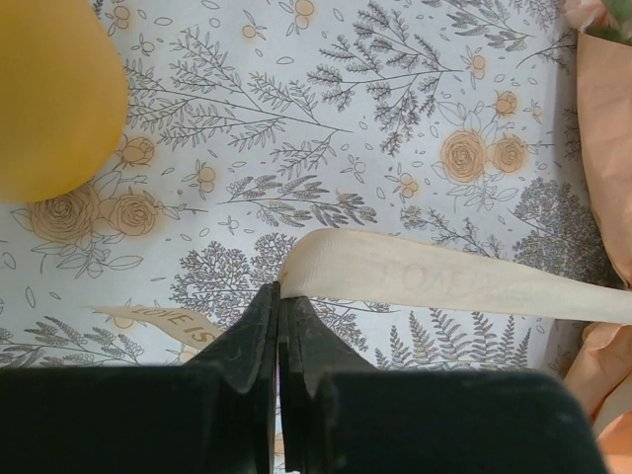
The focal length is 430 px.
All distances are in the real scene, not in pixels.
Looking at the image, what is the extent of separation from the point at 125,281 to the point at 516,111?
314mm

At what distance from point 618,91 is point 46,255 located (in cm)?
40.9

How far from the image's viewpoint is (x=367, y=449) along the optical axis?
29 millimetres

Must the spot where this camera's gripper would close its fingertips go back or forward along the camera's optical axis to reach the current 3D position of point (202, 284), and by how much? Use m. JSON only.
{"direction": "forward", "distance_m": 0.125}

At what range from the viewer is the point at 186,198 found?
0.268 meters

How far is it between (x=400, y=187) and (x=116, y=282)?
20.5 centimetres

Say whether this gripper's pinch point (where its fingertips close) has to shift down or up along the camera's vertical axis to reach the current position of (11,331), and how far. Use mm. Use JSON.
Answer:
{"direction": "down", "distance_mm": 36}

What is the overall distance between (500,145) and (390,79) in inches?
4.05

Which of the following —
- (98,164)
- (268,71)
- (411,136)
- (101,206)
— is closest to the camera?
(98,164)

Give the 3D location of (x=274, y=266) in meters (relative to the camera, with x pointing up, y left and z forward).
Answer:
(-0.020, 0.029, 0.288)

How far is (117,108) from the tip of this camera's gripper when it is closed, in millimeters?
147

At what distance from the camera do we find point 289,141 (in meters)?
0.287

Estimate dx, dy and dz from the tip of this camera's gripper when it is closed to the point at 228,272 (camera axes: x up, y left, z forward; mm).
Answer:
(-3, 47, 130)

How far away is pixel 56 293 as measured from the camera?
0.248 metres

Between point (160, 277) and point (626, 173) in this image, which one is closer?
point (160, 277)

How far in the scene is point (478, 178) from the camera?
0.332 meters

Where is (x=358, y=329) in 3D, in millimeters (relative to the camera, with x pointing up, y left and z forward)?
(-67, -30, 309)

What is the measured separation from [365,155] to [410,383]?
0.922 feet

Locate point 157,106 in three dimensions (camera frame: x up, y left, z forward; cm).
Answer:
(8.2, 10.0, 26.1)

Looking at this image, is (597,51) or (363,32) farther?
(597,51)

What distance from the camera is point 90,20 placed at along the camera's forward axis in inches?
6.89

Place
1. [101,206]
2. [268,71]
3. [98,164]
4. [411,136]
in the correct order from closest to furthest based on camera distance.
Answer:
[98,164] < [101,206] < [268,71] < [411,136]

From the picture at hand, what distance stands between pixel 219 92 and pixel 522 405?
273 millimetres

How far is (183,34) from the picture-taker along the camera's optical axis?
26.4 centimetres

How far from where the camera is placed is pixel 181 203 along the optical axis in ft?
0.879

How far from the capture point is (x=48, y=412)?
1.17 inches

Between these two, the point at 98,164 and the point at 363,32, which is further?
the point at 363,32
